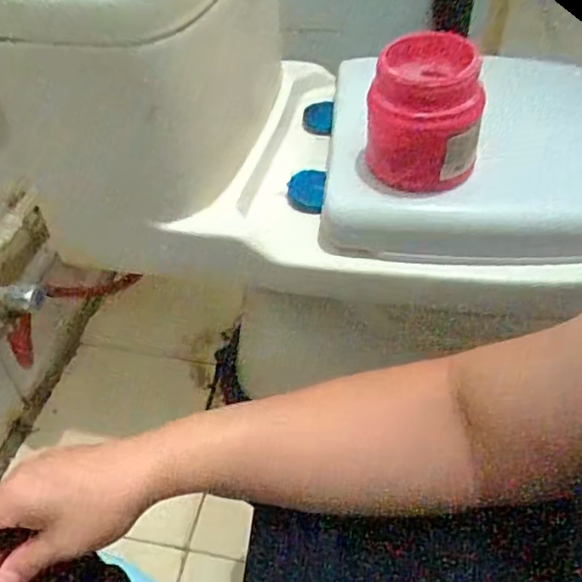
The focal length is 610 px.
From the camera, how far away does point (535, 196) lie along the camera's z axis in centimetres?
54.2

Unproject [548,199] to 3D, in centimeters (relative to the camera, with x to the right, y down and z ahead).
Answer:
(22.7, -8.1, 54.1)

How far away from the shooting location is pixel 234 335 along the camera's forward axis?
3.340 ft

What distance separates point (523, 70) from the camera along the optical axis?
0.493m

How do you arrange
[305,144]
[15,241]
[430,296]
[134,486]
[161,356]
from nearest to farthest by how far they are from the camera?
[134,486], [430,296], [305,144], [15,241], [161,356]

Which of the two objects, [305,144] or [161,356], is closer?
[305,144]

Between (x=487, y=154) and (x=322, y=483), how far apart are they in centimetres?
32.0

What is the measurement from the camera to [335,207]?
1.908 feet

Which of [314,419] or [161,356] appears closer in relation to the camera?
[314,419]

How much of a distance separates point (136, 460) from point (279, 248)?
0.899ft

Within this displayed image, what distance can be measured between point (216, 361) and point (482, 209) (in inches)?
23.74

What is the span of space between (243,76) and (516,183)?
379 millimetres

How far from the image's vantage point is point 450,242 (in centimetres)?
56.9

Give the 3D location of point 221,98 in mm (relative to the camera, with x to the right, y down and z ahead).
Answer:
(-91, -253, 806)

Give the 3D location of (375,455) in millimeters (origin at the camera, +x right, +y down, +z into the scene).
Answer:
(53, 104, 386)

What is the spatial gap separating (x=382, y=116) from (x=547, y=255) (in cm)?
19.6

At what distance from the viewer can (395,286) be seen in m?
0.589

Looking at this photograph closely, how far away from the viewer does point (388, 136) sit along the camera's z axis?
1.728 ft

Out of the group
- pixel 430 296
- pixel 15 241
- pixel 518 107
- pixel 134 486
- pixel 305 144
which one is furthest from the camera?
pixel 15 241

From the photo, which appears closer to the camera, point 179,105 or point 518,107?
point 518,107

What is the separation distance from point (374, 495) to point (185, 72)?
0.551m

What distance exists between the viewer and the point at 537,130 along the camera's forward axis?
20.42 inches

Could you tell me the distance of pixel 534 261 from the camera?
0.556 metres
